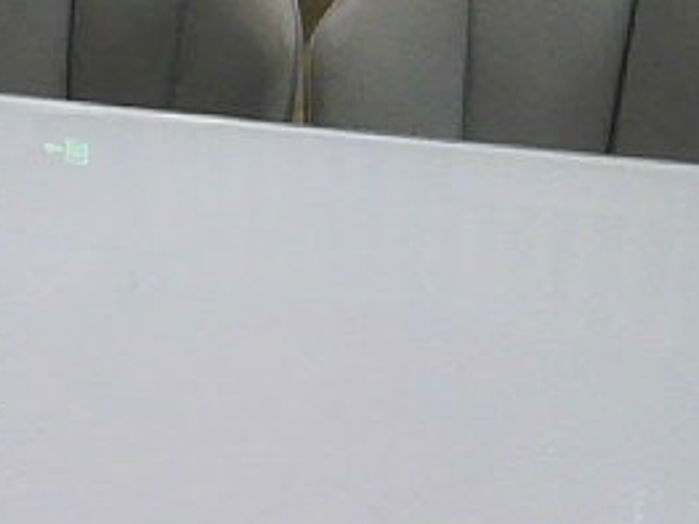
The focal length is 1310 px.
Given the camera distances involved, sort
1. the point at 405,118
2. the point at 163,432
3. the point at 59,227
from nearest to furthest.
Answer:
the point at 163,432
the point at 59,227
the point at 405,118

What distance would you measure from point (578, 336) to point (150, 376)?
0.693 ft

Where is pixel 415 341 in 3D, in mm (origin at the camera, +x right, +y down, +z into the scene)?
(32, 39, 646)

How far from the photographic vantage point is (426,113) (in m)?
1.132

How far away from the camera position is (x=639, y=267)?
0.733 metres

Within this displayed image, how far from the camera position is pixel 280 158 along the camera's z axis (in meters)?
0.860

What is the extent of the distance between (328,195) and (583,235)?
0.501ft

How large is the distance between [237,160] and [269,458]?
34.0cm

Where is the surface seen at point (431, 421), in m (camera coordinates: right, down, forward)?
(0.036, 0.070, 0.582)

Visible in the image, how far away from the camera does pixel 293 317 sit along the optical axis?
2.173 feet

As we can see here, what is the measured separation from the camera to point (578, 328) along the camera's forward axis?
66.7 centimetres

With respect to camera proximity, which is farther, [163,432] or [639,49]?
[639,49]

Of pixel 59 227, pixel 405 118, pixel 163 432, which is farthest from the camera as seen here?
pixel 405 118

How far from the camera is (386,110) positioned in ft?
3.651

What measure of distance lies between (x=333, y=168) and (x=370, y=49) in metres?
0.277

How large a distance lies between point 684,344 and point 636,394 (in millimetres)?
57

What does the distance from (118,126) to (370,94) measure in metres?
0.271

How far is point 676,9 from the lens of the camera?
1120mm

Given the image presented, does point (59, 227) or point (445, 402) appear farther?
point (59, 227)

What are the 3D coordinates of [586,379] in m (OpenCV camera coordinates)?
(0.108, 0.054, 0.622)

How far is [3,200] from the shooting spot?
782 millimetres

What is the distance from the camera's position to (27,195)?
0.791 metres
